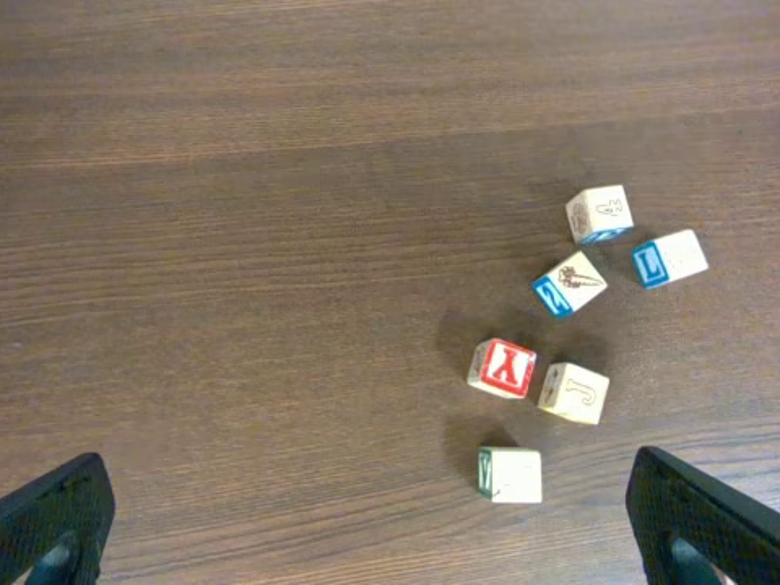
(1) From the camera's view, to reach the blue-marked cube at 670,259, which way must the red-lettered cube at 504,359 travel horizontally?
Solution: right
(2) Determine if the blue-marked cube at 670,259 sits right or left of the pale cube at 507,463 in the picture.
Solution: right
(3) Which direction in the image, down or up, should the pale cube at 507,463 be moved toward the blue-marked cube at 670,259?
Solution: up
